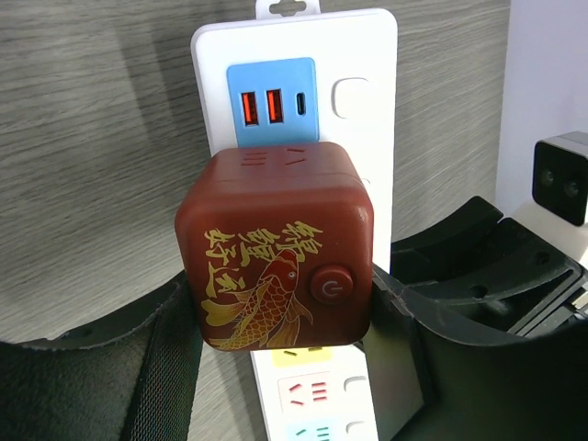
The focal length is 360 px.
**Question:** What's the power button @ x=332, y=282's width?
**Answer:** 1.2 centimeters

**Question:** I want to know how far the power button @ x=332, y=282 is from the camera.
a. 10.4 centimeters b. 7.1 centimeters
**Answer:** a.

